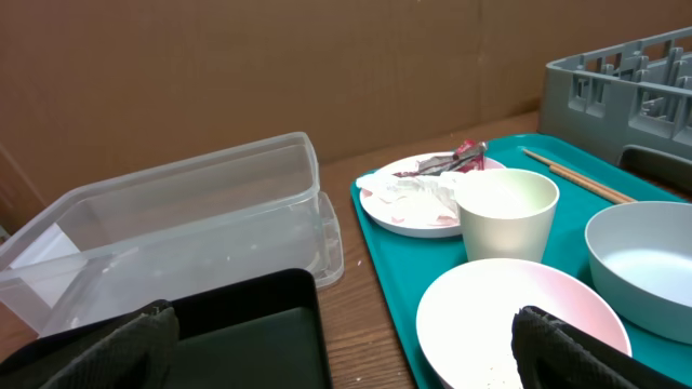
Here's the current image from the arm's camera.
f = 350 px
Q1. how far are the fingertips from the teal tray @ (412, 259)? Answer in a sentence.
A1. The distance separating the teal tray from the fingertips is 0.276 metres.

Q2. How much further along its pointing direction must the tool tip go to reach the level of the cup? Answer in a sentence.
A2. The cup lies ahead of the gripper tips, along the gripper axis, by 0.199 metres.

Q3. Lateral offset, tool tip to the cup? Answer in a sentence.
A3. The TCP must translate sideways to align with the cup, by 0.137 metres to the right.

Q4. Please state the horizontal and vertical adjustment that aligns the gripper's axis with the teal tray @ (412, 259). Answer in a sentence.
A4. Move the gripper 0.068 metres to the right and 0.145 metres down.

